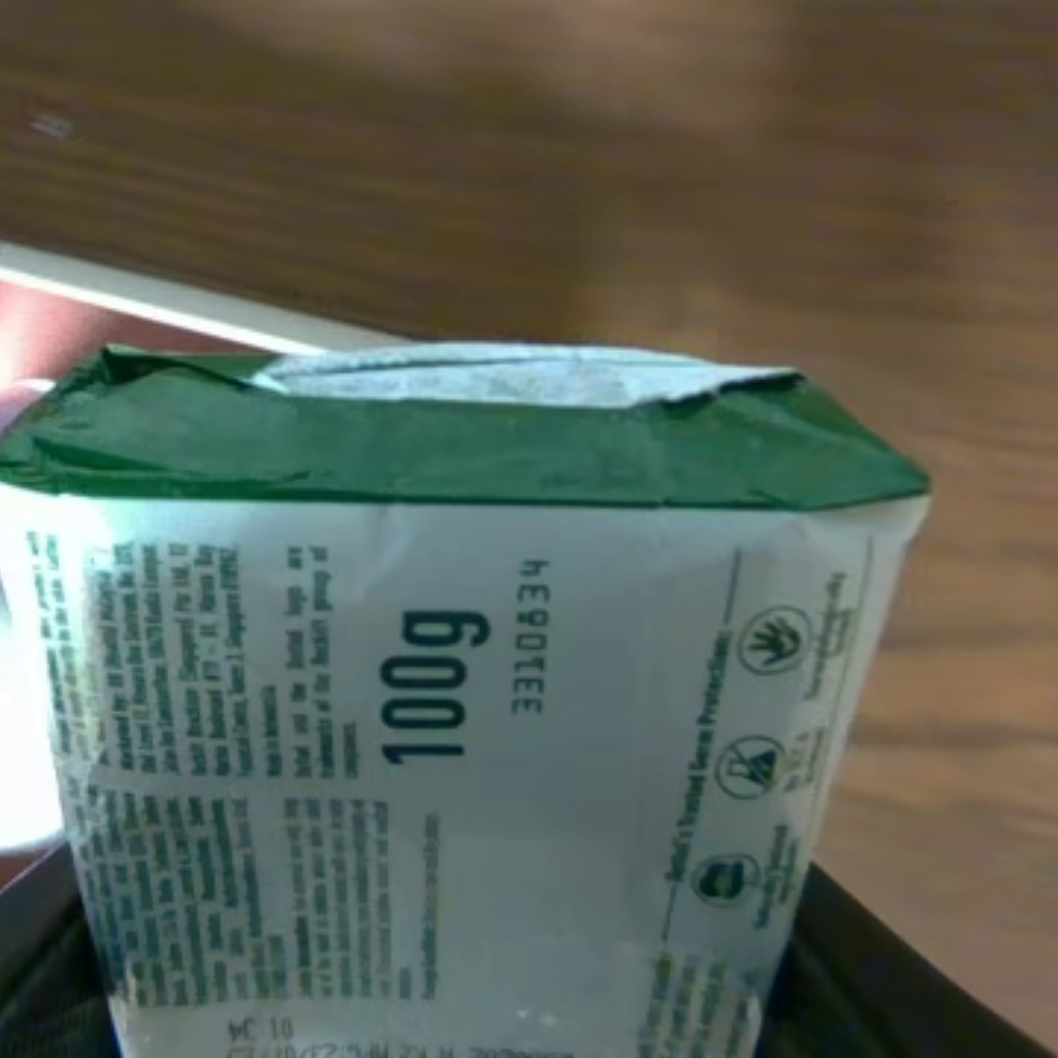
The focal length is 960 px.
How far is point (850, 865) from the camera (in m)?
0.234
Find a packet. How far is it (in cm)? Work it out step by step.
Position in the image: (451, 592)
Edge pixels: (48, 702), (853, 702)
Span in the image = 853 − 48 = 805 px
Actual span ≈ 5.1 cm
Distance from the camera = focal length × actual span / span in the image = 960 × 5.1 / 805 = 6.1 cm
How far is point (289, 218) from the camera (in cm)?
22.3
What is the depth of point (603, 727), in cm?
6.0
